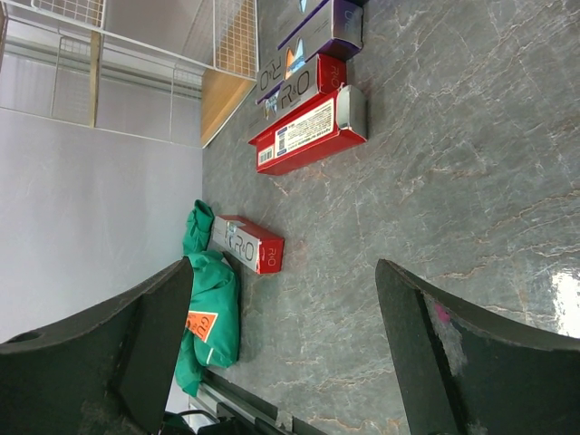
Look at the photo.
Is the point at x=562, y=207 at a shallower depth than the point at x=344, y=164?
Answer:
Yes.
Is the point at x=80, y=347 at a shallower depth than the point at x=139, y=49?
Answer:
Yes.
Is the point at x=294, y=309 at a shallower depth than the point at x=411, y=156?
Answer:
No.
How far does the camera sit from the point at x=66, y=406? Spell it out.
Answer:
Sixty-five millimetres.
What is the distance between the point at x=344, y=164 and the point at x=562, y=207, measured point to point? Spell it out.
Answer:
Two hundred seventeen millimetres.
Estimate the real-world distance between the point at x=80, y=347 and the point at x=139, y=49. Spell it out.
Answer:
Nine hundred two millimetres.
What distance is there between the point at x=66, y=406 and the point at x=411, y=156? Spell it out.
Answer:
Three hundred eight millimetres.
